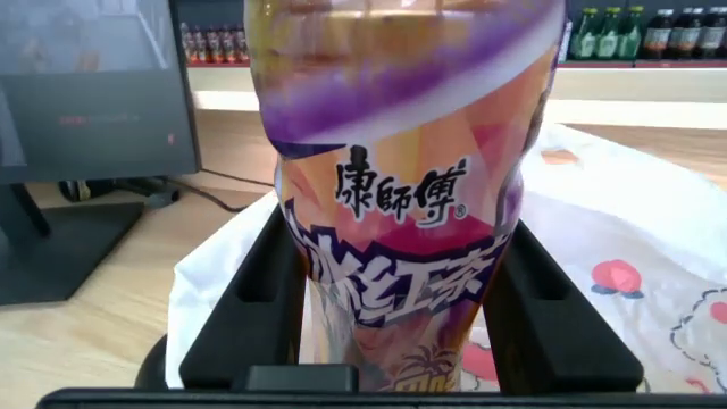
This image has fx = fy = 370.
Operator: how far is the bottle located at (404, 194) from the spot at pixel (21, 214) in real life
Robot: 56.8 cm.
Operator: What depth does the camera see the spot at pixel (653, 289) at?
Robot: 24.0 cm.
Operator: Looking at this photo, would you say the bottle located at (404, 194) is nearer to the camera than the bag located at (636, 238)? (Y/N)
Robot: Y.
